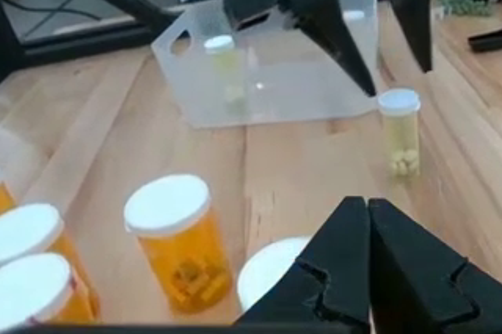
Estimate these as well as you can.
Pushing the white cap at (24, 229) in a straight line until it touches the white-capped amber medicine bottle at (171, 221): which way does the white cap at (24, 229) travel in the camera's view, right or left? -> right
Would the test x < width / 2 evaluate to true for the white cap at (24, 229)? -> yes
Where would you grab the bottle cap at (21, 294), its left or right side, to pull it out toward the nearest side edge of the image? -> left
